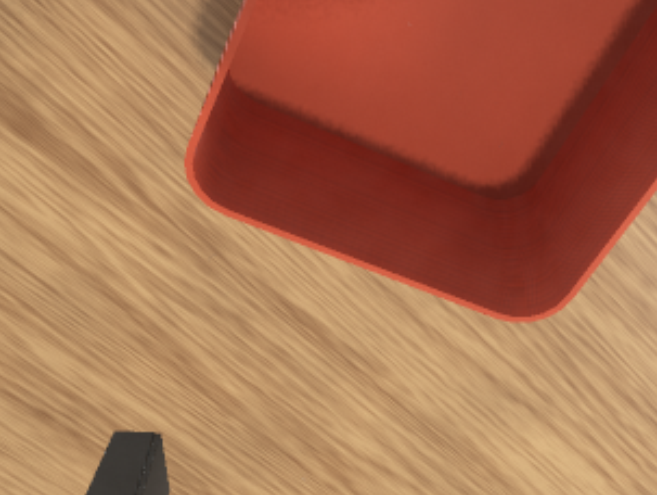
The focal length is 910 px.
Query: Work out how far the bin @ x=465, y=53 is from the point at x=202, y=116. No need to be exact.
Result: A straight line from the bin @ x=465, y=53 to the point at x=202, y=116 would be 0.09 m long.
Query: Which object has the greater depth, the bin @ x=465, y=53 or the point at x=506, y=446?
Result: Of the two, the bin @ x=465, y=53 and the point at x=506, y=446, the farther is the point at x=506, y=446.
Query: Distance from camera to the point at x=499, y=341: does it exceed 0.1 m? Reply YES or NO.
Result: YES
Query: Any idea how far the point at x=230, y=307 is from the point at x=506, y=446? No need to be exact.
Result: The distance separating the point at x=230, y=307 and the point at x=506, y=446 is roughly 0.13 m.
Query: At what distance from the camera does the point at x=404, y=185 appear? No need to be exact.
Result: By my estimate, the point at x=404, y=185 is 0.28 m from the camera.
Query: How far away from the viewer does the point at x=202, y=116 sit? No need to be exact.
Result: Along the camera's viewing axis, the point at x=202, y=116 is 0.22 m out.
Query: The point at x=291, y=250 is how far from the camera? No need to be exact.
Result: The point at x=291, y=250 lies at roughly 0.32 m from the camera.
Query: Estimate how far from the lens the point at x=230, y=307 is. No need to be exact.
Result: Looking through the camera, the point at x=230, y=307 is about 0.34 m away.
